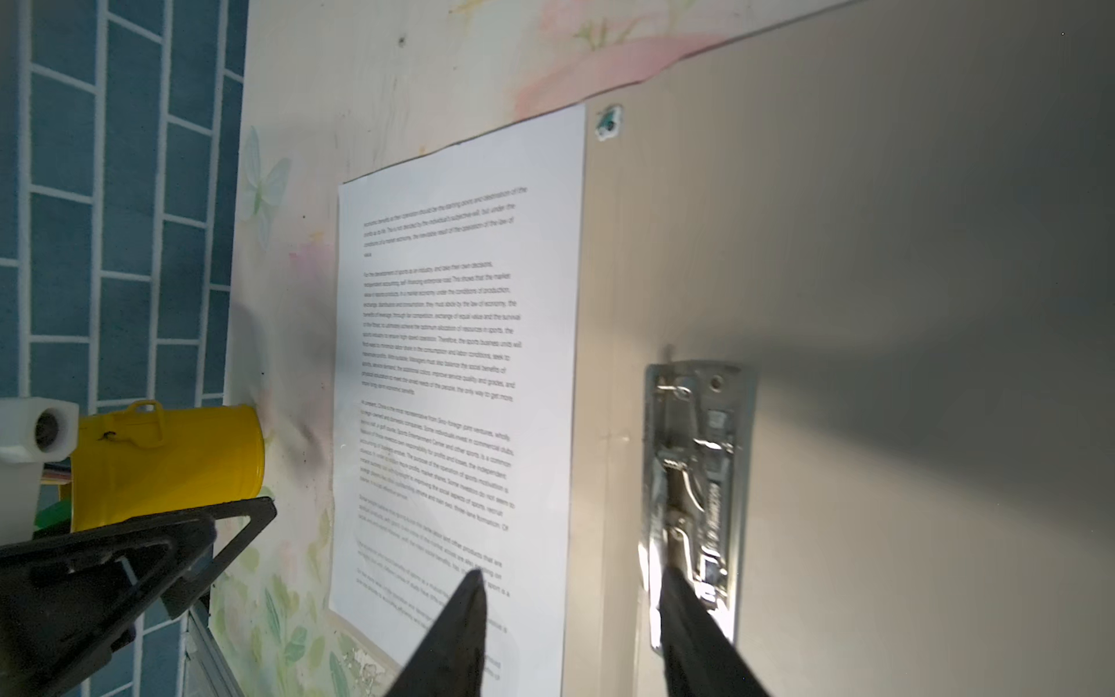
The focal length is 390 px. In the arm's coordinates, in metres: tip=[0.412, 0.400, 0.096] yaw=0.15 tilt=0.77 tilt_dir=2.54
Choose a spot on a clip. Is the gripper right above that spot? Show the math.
Clip: at (700, 482)
Where the gripper would land: (669, 504)
Gap right in the picture ≈ 0.013 m
Gap up in the picture ≈ 0.009 m
Picture right, in the arm's axes = (cos(yaw), sin(yaw)) = (cos(0.15), sin(0.15)) = (0.989, 0.149)
Picture up, in the arm's axes = (-sin(yaw), cos(yaw)) = (-0.149, 0.989)
Move = gap right × picture right + gap up × picture up = 0.013 × (0.989, 0.149) + 0.009 × (-0.149, 0.989) = (0.012, 0.011) m
Target = tip + move = (0.412, 0.400) + (0.012, 0.011) = (0.424, 0.411) m
Distance to move = √(0.012² + 0.011²) = 0.016 m
Lined up (within 0.02 m)? 0.016 < 0.02, so yes
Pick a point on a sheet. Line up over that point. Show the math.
Sheet: at (459, 362)
Where the gripper would land: (669, 504)
Gap right in the picture ≈ -0.120 m
Gap up in the picture ≈ 0.055 m
Picture right, in the arm's axes = (cos(yaw), sin(yaw)) = (cos(0.15), sin(0.15)) = (0.989, 0.149)
Picture up, in the arm's axes = (-sin(yaw), cos(yaw)) = (-0.149, 0.989)
Move = gap right × picture right + gap up × picture up = -0.120 × (0.989, 0.149) + 0.055 × (-0.149, 0.989) = (-0.127, 0.037) m
Target = tip + move = (0.412, 0.400) + (-0.127, 0.037) = (0.285, 0.437) m
Distance to move = √((-0.127)² + 0.037²) = 0.132 m
Already lined up (within 0.02 m)? 0.132 ≥ 0.02, so no
